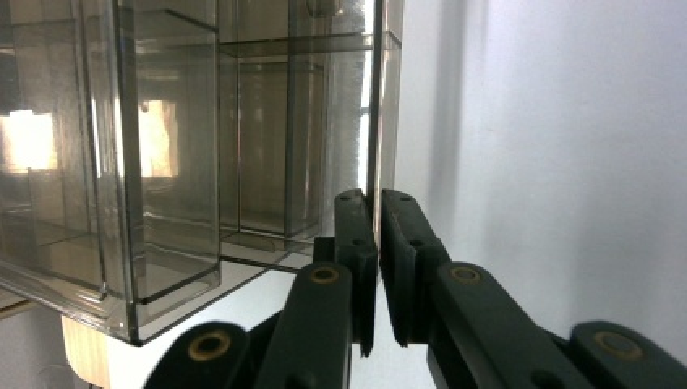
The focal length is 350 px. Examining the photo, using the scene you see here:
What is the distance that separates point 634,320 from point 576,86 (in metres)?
0.093

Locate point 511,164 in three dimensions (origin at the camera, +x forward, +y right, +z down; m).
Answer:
(0.144, 0.069, -0.013)

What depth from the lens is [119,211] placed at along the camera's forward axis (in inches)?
3.30

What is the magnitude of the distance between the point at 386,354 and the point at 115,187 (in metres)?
0.148

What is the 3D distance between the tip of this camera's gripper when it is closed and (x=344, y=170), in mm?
59

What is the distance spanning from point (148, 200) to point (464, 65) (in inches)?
5.00

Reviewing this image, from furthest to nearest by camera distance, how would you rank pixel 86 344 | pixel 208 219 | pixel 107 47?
pixel 86 344, pixel 208 219, pixel 107 47

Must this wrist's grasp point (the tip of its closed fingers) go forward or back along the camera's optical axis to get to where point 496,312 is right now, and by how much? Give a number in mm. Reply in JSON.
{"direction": "back", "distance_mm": 54}

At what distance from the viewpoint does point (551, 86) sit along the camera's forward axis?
5.29 inches

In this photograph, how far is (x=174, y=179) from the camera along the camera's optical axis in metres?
0.096

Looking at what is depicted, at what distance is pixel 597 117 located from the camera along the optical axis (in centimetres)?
13.0

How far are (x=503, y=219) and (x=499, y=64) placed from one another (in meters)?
0.064

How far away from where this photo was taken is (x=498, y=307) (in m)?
0.061

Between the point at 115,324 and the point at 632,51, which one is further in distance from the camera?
the point at 632,51

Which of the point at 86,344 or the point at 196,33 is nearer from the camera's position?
the point at 196,33

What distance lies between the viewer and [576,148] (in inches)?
5.29

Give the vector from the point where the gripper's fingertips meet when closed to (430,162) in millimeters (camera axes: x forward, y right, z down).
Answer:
(43, 29, -22)

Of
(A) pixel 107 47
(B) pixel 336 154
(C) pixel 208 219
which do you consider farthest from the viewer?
(B) pixel 336 154

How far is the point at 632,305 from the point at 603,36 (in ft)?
0.334

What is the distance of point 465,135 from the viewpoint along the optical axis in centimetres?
14.9

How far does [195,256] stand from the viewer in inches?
4.12

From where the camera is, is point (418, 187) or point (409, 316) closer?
point (409, 316)

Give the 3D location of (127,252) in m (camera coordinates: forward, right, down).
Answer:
(0.086, -0.053, 0.014)

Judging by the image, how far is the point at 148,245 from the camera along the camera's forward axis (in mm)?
91

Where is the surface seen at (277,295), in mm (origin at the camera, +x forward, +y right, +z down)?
(201, -38, 58)

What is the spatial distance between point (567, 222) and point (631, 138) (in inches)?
1.47

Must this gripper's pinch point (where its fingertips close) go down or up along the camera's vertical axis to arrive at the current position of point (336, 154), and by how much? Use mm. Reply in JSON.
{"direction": "up", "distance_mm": 27}
